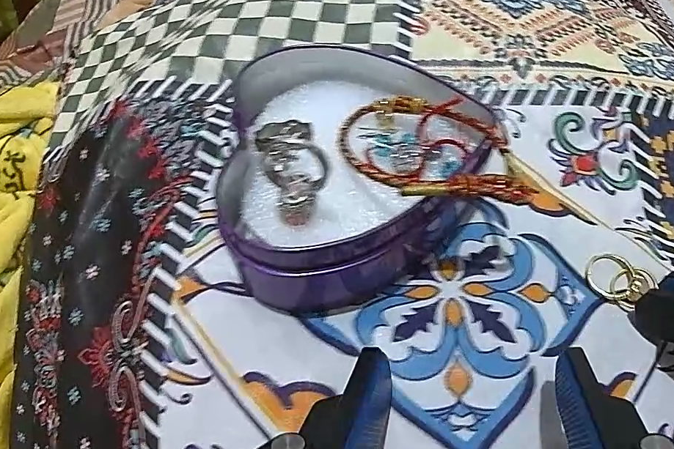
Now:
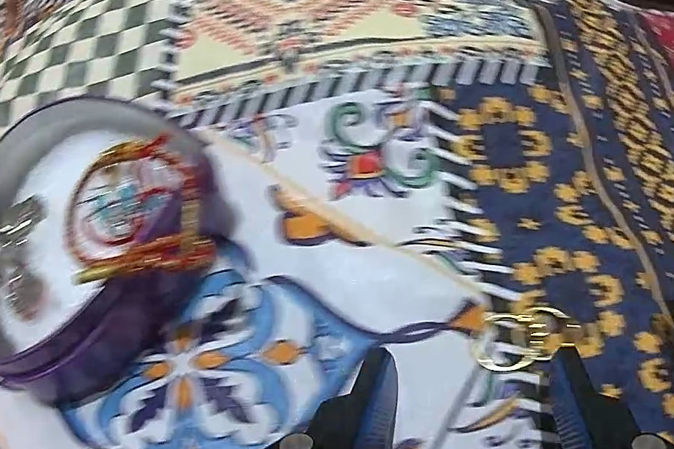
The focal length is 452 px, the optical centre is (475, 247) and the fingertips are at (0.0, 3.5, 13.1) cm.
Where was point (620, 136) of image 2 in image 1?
out of view
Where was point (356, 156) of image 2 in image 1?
[577, 156]
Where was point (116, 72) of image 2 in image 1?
[346, 39]
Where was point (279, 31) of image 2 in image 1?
[508, 41]
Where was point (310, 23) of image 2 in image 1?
[535, 41]
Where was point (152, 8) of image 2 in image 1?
out of view
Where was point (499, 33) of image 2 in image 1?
out of view
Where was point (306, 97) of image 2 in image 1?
[533, 100]
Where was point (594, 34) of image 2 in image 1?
out of view
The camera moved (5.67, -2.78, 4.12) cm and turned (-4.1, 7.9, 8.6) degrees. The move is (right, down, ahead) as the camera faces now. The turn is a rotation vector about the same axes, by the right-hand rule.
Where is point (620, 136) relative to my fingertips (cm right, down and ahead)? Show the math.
In image 1: out of view, so can't triangulate
Estimated depth ≈ 20.4 cm
Right of the camera ≈ 6.9 cm
Down from the camera ≈ -5.3 cm
From the fingertips = (right, down, depth) - fingertips = (6.9, -5.3, 20.4) - (0.0, 3.5, 13.1) = (6.9, -8.8, 7.3) cm
Between the fingers? no
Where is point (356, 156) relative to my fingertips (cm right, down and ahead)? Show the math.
In image 1: (577, 156)
Lens distortion: small
Corrected for the turn = (577, 156) rotated by (4.1, -7.9, -8.6) degrees = (497, 114)
Disparity in x = 497 - 356 = 141 px
Pixels from centre = 497 - 475 = 22 px
Depth = (focal length * move right - pixels from centre * move ahead) / disparity = (452 * 5.67 - 22 * 4.12) / 141 = (2562.84 - 90.64) / 141 = 2472.2 / 141 = 17.5 cm
Right of the camera ≈ -4.8 cm
Down from the camera ≈ -3.7 cm
From the fingertips = (right, down, depth) - fingertips = (-4.8, -3.7, 17.5) - (0.0, 3.5, 13.1) = (-4.8, -7.2, 4.4) cm
Between the fingers? no
